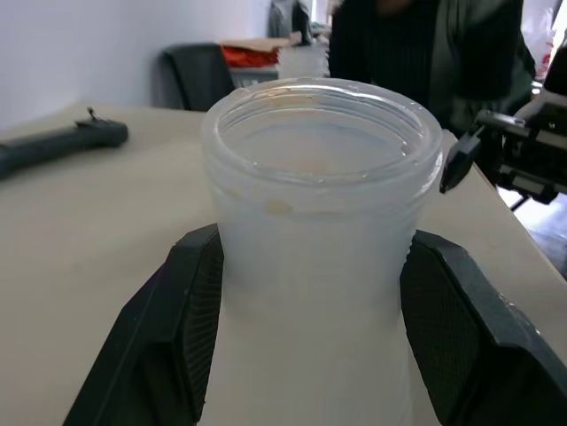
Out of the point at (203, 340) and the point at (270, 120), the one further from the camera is the point at (270, 120).
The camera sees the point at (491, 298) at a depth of 6.2 cm.
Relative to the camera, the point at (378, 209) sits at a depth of 6.7 cm.
